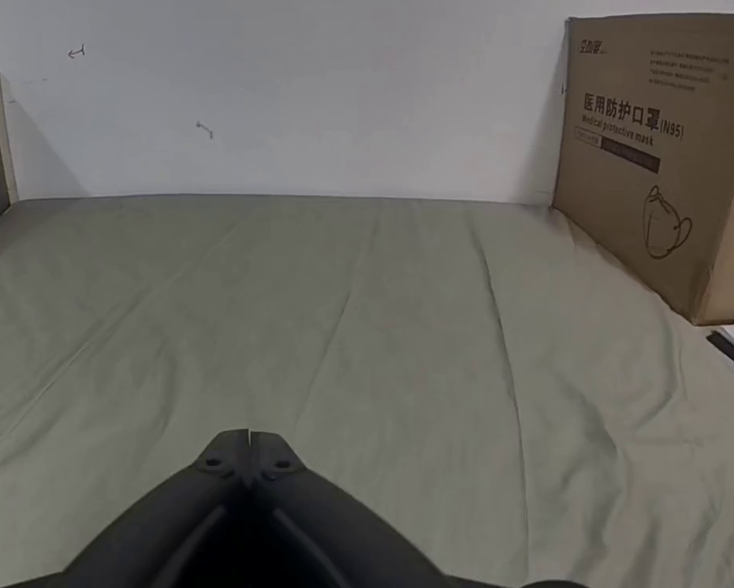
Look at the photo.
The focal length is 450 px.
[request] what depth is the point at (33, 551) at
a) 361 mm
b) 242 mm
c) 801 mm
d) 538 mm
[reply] b)
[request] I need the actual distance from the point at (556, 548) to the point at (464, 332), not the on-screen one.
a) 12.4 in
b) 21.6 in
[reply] a)
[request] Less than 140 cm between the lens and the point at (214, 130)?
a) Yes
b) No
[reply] a)
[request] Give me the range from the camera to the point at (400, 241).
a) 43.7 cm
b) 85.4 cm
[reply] b)
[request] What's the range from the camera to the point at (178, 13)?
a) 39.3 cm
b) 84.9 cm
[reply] b)
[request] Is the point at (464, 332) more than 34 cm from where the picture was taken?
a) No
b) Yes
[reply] b)
